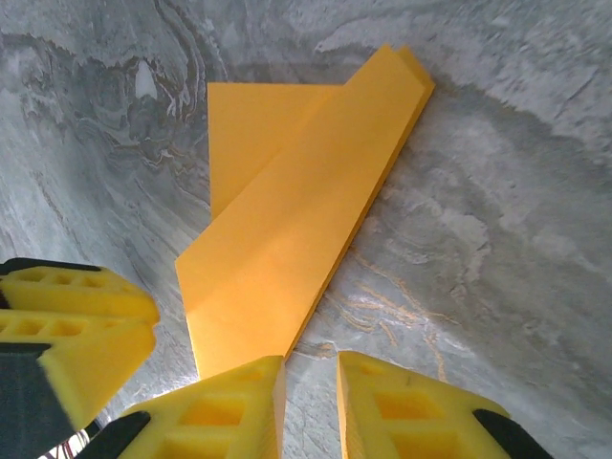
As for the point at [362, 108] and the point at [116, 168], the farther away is the point at [116, 168].
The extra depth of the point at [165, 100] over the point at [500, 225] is 3.3 inches.
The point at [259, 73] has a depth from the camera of 5.2 inches.
